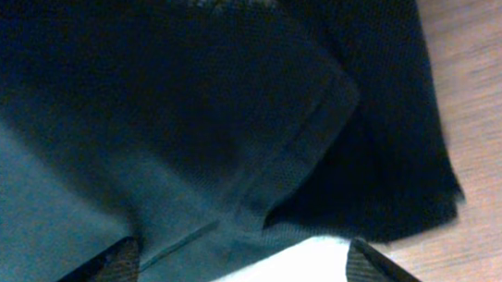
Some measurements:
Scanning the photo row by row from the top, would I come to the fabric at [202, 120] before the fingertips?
Yes.
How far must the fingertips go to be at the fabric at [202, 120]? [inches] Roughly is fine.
Something like 2 in.
